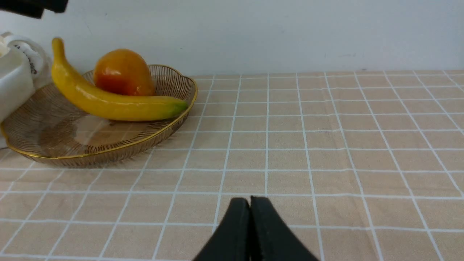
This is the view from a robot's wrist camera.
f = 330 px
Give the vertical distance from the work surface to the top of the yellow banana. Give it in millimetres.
107 mm.
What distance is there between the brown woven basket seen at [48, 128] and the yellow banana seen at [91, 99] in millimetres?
91 mm.
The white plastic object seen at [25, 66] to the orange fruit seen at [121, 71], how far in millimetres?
127 mm.
